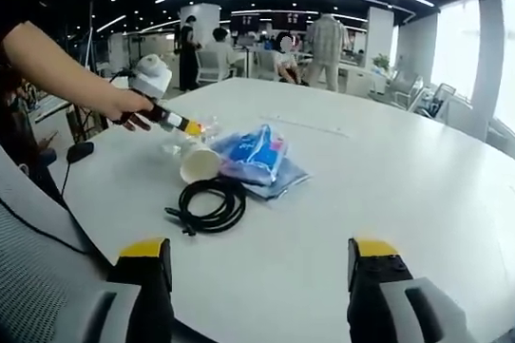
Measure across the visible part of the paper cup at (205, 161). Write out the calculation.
Real span: about 7.2 cm
Opposite edges: (181, 160), (221, 162)
Span in pixels = sqrt((221 - 181)^2 + (162 - 160)^2) = 40 px
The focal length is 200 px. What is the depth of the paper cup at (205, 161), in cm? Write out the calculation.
Depth = focal length * real span / span in pixels = 200 * 7.2 / 40 = 36.0 cm
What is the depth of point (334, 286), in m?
0.191
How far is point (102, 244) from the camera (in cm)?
21.1
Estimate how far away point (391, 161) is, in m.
0.438
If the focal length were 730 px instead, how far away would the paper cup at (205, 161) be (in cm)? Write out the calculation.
Depth = focal length * real span / span in pixels = 730 * 7.2 / 40 = 131.4 cm
